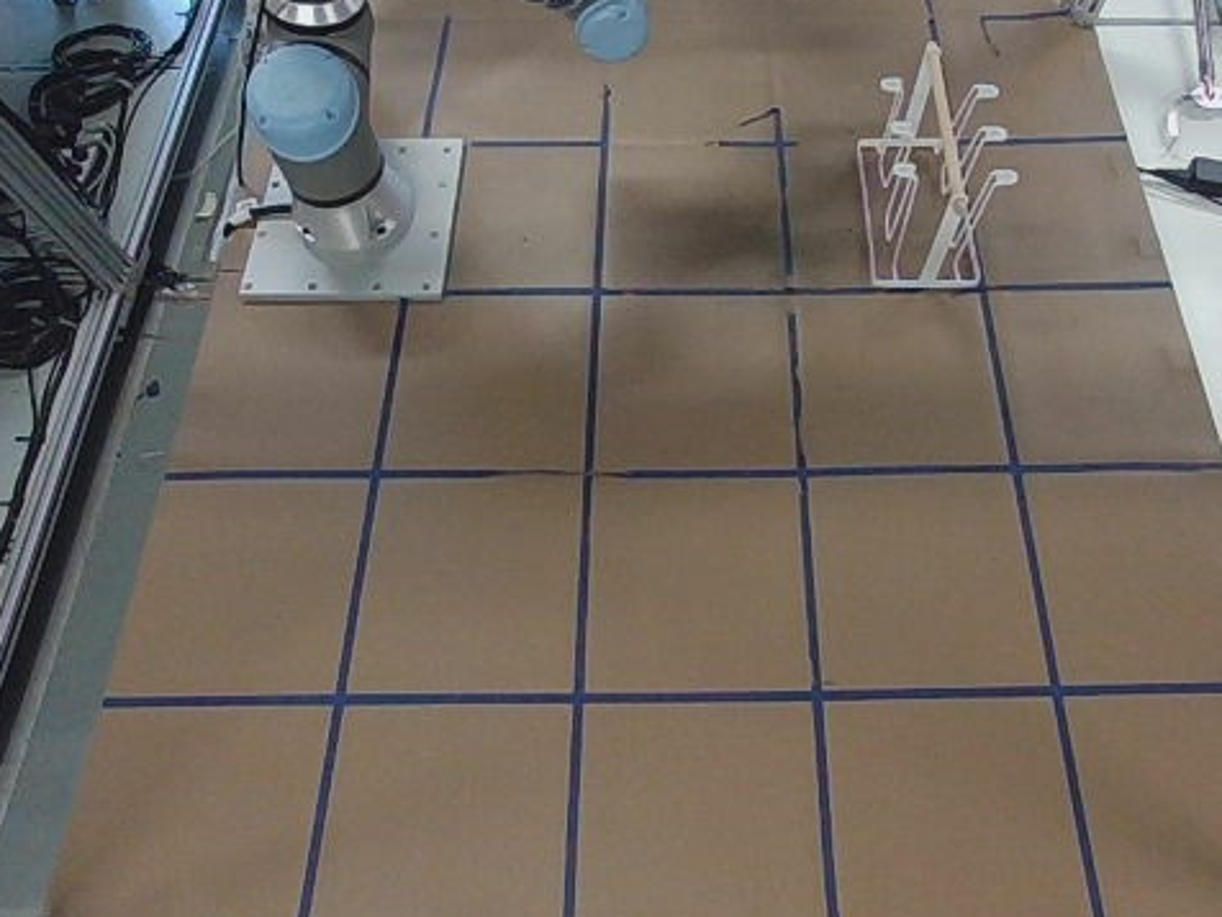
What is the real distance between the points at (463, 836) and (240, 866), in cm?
20.5
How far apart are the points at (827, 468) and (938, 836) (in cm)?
37.2
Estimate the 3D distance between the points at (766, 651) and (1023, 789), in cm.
27.1
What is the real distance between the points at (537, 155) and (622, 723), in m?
0.736
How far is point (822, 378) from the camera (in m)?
1.117
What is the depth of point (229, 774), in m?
0.913
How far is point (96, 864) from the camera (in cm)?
87.3
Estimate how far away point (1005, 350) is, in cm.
113.3
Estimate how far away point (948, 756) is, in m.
0.914
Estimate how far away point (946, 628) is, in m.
0.975
